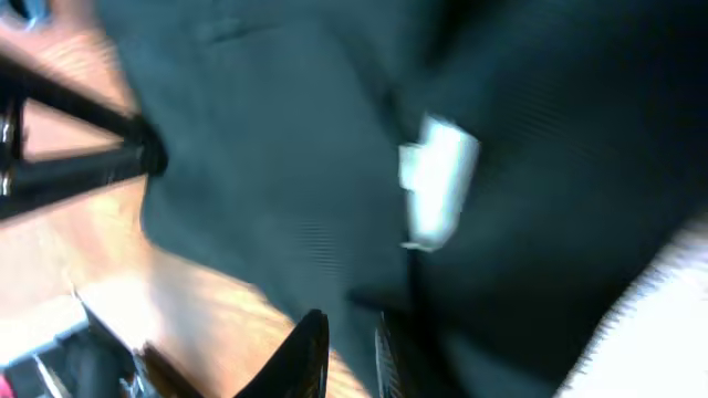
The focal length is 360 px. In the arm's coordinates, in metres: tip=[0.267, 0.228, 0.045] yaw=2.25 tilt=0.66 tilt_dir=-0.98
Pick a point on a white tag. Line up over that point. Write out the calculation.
White tag: pixel (437, 182)
Where the gripper would land: (429, 258)
Error right in the picture ~ 0.000 m
Error up in the picture ~ 0.028 m
Picture right, in the arm's axes = (cos(yaw), sin(yaw)) = (cos(2.25), sin(2.25)) = (-0.628, 0.778)
Picture up, in the arm's axes = (-sin(yaw), cos(yaw)) = (-0.778, -0.628)
Move = error right * picture right + error up * picture up = 0.000 * (-0.628, 0.778) + 0.028 * (-0.778, -0.628) = (-0.022, -0.018) m
Goal = tip + move = (0.267, 0.228) + (-0.022, -0.018) = (0.245, 0.210) m
Distance to move = sqrt((-0.022)**2 + (-0.018)**2) = 0.028 m
Lined up to begin with (within 0.02 m)? 0.028 >= 0.02, so no
